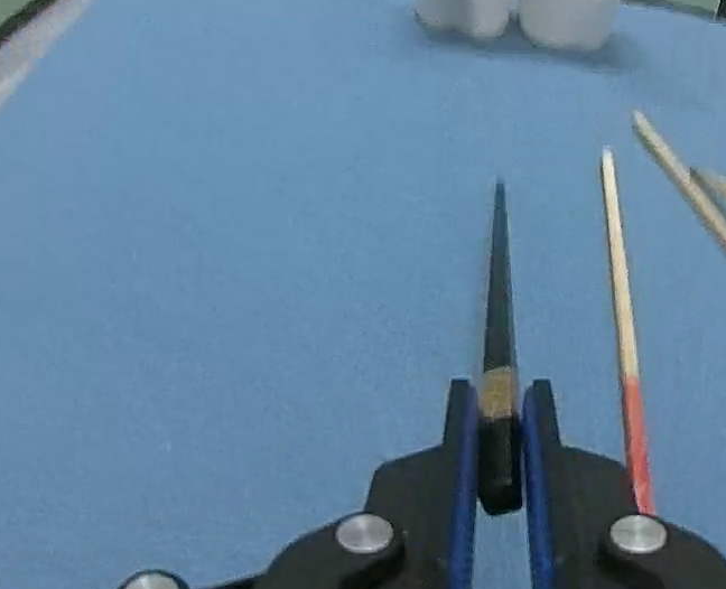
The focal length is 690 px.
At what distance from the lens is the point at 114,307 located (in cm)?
25.1

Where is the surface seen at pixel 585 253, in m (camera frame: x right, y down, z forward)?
(0.094, -0.017, 0.281)

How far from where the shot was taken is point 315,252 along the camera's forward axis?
27.7 cm

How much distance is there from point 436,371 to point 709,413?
9.9cm

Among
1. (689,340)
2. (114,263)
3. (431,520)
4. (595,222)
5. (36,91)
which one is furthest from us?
(36,91)

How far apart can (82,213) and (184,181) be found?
50mm

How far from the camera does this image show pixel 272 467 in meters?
0.20

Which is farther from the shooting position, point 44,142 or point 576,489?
point 44,142

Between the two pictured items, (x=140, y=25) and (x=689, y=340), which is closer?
(x=689, y=340)

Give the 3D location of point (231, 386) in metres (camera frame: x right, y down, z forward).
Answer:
(-0.045, 0.031, 0.227)

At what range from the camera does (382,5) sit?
1.568 ft

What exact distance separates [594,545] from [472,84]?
353mm

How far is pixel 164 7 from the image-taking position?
0.47 m

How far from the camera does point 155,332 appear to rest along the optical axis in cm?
24.3

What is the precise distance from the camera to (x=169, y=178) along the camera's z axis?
0.31 metres

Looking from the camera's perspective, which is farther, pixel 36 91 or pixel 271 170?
pixel 36 91

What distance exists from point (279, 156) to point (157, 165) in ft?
0.20

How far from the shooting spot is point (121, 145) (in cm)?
33.2

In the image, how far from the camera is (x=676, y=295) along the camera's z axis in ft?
0.87

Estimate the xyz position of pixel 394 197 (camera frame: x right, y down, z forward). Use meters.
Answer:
(0.014, -0.043, 0.306)

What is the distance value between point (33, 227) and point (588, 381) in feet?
0.79

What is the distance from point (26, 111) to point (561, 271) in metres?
0.31

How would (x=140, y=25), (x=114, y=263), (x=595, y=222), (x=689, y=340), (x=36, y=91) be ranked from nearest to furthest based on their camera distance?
1. (x=689, y=340)
2. (x=114, y=263)
3. (x=595, y=222)
4. (x=36, y=91)
5. (x=140, y=25)
